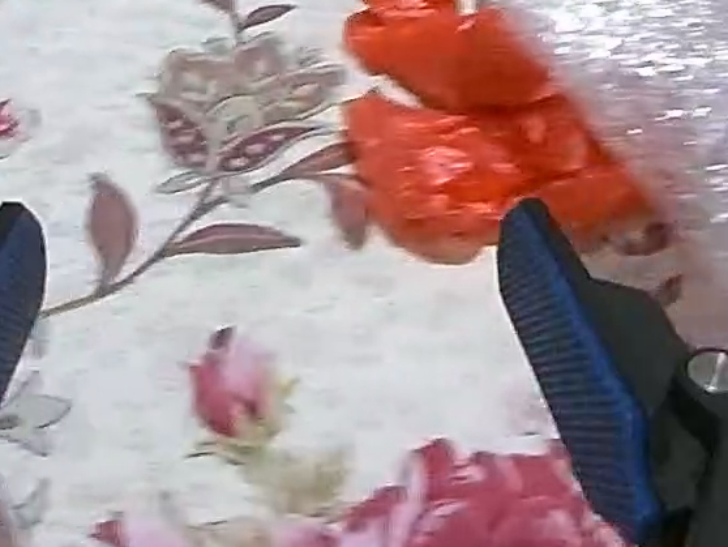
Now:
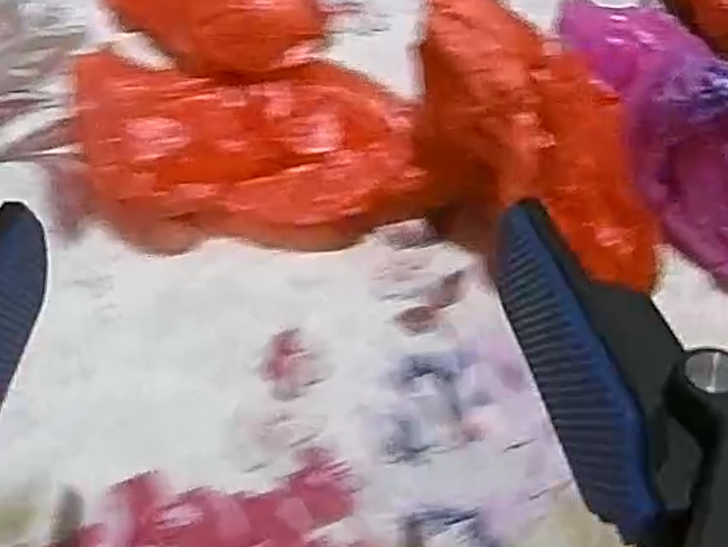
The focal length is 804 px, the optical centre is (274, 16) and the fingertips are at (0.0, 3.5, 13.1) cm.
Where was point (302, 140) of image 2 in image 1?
[559, 159]
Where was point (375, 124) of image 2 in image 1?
[608, 149]
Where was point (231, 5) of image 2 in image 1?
[485, 50]
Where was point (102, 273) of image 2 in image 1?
[385, 275]
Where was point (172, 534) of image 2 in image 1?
[463, 491]
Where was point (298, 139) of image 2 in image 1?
[556, 159]
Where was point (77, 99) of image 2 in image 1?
[348, 129]
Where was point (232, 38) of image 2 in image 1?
[490, 78]
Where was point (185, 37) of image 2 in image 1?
[441, 78]
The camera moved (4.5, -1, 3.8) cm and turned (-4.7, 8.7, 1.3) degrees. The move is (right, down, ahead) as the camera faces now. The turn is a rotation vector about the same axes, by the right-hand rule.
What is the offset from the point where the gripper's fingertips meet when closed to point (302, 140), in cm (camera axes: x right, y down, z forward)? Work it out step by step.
Same point in image 1: (559, 159)
Lens distortion: too large to triangulate
Estimated depth ≈ 22.6 cm
Right of the camera = (x - centre x) · depth / focal length = (302 - 274) · 22.6 / 804 = 0.8 cm
Down from the camera = (y - centre y) · depth / focal length = (140 - 16) · 22.6 / 804 = 3.5 cm
From the fingertips = (right, down, depth) - fingertips = (0.8, 3.5, 22.6) - (0.0, 3.5, 13.1) = (0.8, 0.0, 9.5) cm
Would closing now pinch that exact spot? no
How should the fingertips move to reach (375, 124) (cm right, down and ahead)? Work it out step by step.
Same point in image 1: (608, 149)
Lens distortion: too large to triangulate
Estimated depth ≈ 23.3 cm
Right of the camera = (x - centre x) · depth / focal length = (375 - 274) · 23.3 / 804 = 2.9 cm
Down from the camera = (y - centre y) · depth / focal length = (124 - 16) · 23.3 / 804 = 3.1 cm
From the fingertips = (right, down, depth) - fingertips = (2.9, 3.1, 23.3) - (0.0, 3.5, 13.1) = (2.9, -0.4, 10.2) cm
Would closing now pinch that exact spot? no
